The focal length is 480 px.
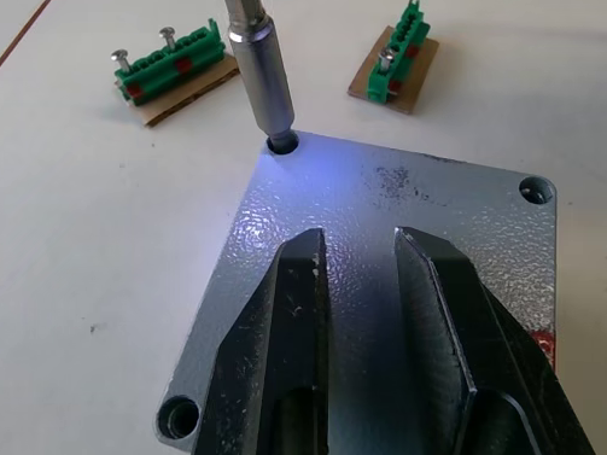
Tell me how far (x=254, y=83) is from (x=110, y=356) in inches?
4.02

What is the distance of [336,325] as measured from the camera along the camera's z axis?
0.096 metres

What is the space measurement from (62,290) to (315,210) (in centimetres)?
10.5

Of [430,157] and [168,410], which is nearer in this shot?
[168,410]

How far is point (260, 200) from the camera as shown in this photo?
113 mm

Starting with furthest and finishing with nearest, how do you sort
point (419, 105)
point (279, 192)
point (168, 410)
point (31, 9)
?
point (31, 9)
point (419, 105)
point (279, 192)
point (168, 410)

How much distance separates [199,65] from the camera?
202mm

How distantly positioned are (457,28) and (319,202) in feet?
0.497

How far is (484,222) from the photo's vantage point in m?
0.105

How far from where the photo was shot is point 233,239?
0.109 meters

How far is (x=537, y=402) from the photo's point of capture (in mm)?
61

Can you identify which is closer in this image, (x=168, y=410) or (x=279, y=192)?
(x=168, y=410)

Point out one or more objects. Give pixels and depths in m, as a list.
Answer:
- lid [385, 267]: 0.102 m

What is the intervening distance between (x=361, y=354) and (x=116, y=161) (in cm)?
14.0

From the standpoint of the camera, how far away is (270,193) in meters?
0.114

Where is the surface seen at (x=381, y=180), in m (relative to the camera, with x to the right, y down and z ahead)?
(0.019, -0.011, 0.113)

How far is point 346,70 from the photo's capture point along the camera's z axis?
20.6 cm

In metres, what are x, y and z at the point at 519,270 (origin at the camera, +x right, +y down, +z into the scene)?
(0.046, 0.009, 0.099)
